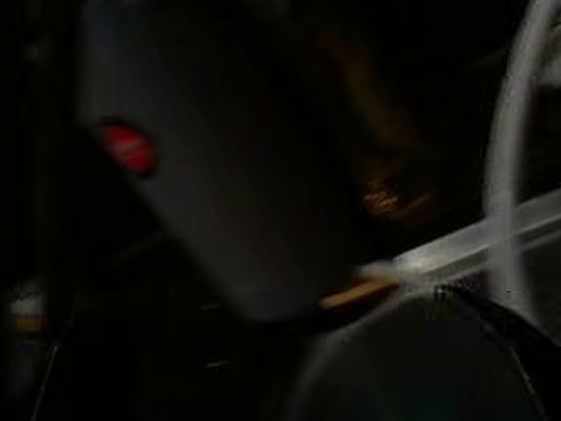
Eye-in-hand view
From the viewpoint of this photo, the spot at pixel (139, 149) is 412 mm away.
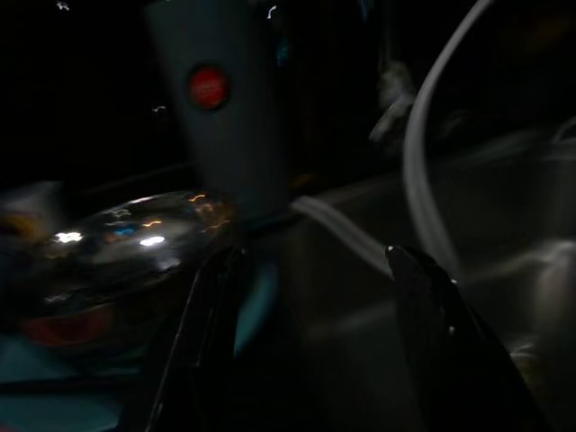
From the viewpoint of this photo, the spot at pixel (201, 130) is 411 mm away.
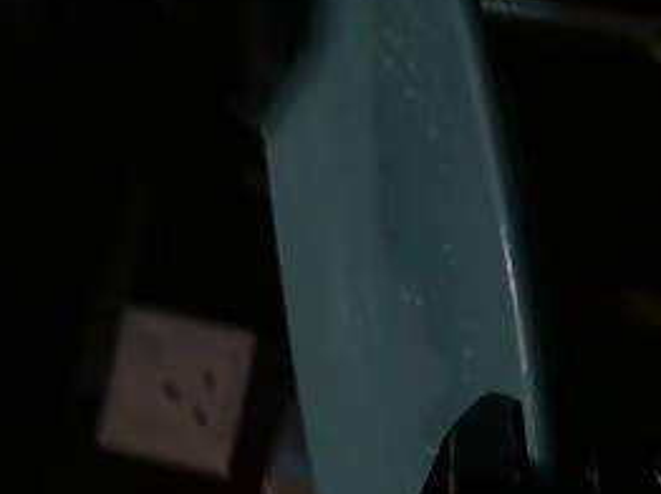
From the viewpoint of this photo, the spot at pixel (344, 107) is 179 mm away.
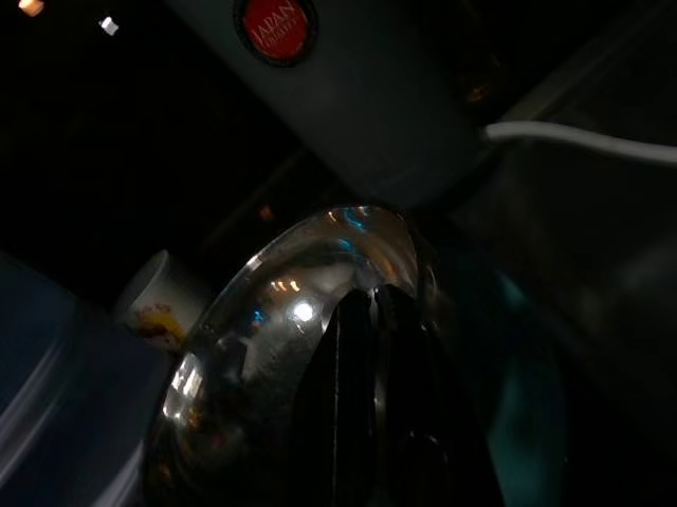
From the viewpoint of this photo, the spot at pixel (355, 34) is 262 mm away.
